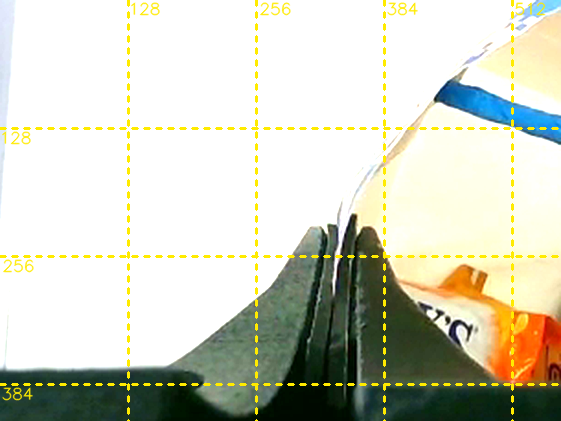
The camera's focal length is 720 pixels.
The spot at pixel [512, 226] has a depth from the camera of 40.4 cm.
